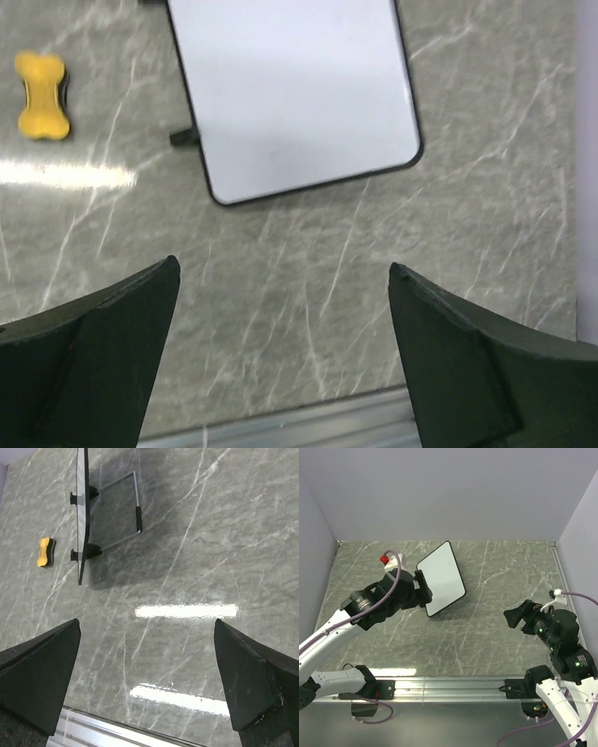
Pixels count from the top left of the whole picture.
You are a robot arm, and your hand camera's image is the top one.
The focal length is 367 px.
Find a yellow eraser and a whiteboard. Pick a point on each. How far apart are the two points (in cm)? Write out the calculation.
Yellow eraser: at (43, 95), depth ≈ 31.7 cm
Whiteboard: at (294, 89), depth ≈ 34.0 cm
Offset in the image plane ≈ 22.0 cm
Depth offset = 34.0 − 31.7 = 2.3 cm
Total distance = √(offset in the image plane² + depth offset²) = √(22.0² + 2.3²) = 22.1 cm
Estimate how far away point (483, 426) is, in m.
0.077
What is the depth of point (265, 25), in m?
0.335
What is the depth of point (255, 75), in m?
0.352
